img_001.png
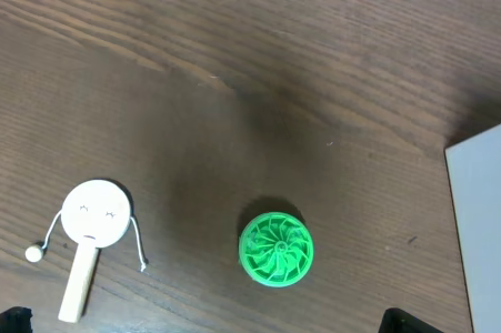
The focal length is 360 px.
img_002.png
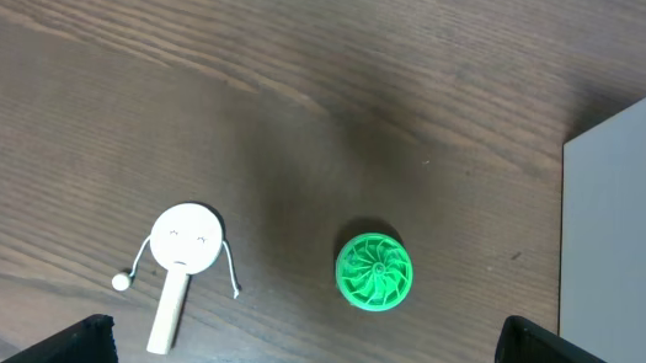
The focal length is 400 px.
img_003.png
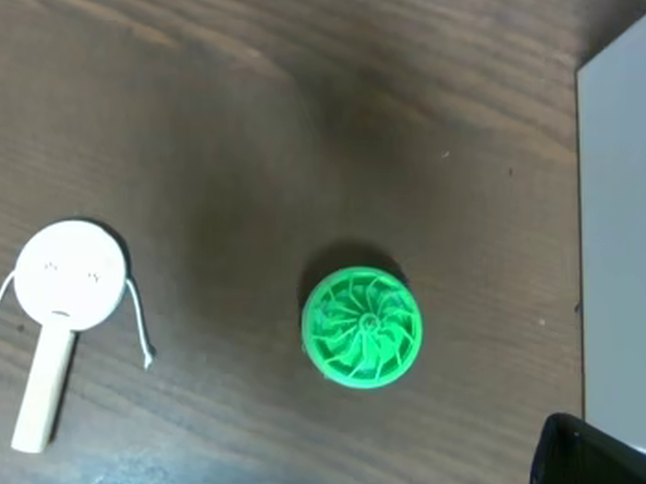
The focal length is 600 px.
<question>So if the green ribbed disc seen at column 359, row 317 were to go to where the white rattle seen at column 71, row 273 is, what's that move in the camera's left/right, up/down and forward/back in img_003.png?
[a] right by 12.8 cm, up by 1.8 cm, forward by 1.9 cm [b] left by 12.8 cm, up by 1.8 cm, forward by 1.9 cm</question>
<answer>[b]</answer>
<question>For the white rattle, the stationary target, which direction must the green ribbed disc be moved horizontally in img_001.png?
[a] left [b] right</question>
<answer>[a]</answer>
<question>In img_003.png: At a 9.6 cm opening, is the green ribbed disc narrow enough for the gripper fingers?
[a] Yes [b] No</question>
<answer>[a]</answer>
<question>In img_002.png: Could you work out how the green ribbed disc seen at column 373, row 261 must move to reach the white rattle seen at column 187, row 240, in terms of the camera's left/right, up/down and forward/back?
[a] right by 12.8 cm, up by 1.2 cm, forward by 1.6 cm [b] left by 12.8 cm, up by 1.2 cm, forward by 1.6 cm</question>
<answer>[b]</answer>
